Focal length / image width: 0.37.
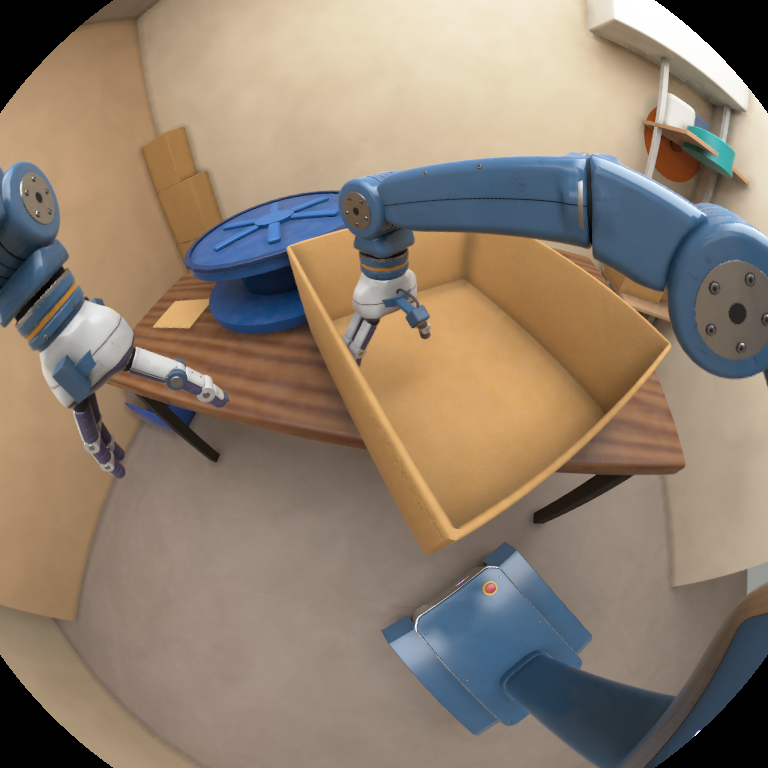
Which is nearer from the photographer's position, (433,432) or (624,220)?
(624,220)

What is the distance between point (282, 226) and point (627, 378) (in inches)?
31.91

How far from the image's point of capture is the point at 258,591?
0.862m

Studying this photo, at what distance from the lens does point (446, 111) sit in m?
0.823

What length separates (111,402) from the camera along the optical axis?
1140 millimetres

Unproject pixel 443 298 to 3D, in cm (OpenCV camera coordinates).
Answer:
(14.7, -21.1, 66.9)

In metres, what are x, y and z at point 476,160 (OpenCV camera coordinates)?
(0.064, -0.155, 0.147)

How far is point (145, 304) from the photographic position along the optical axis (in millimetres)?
1314

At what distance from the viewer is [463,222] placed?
186 mm

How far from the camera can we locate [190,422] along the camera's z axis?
137.6 centimetres

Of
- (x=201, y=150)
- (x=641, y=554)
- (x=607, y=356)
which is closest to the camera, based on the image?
(x=607, y=356)

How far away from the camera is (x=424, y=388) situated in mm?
506

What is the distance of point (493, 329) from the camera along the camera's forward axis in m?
0.593

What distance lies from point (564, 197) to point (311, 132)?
1510 mm

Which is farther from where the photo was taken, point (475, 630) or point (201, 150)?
point (201, 150)

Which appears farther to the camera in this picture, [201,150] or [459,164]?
[201,150]

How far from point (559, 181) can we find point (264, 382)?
0.571 meters

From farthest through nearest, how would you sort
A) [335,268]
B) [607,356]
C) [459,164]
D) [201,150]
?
1. [201,150]
2. [335,268]
3. [607,356]
4. [459,164]

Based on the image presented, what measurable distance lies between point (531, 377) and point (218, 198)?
195.8 cm

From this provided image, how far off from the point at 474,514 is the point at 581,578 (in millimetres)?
1038

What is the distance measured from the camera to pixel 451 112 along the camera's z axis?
82.2 centimetres

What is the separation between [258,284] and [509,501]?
0.719m

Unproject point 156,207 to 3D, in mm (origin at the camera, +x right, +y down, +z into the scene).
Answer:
(-1476, -1145, 1157)
